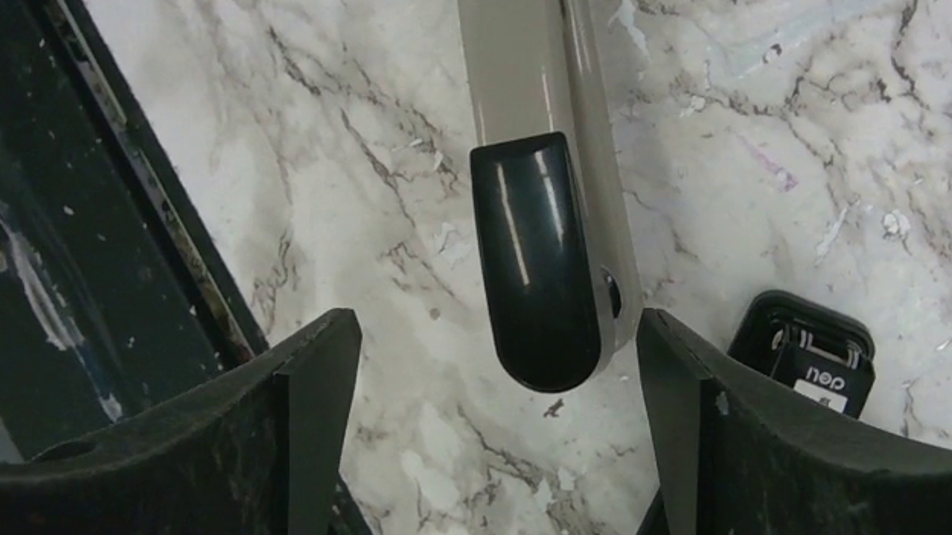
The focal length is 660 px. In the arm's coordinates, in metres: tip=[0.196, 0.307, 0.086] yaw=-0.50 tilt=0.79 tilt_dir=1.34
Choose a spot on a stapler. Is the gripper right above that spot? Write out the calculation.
Stapler: at (558, 258)
Going straight down, the gripper lands at: (516, 309)
Error right in the image ≈ 0.010 m
Error up in the image ≈ 0.012 m
Image right, in the arm's axes = (cos(yaw), sin(yaw)) = (cos(-0.50), sin(-0.50)) = (0.878, -0.479)
Image up, in the arm's axes = (-sin(yaw), cos(yaw)) = (0.479, 0.878)
Move = error right × image right + error up × image up = 0.010 × (0.878, -0.479) + 0.012 × (0.479, 0.878) = (0.015, 0.006) m
Goal = tip + move = (0.196, 0.307) + (0.015, 0.006) = (0.211, 0.313) m
Distance to move = √(0.015² + 0.006²) = 0.016 m
Lined up (within 0.02 m)? 0.016 < 0.02, so yes
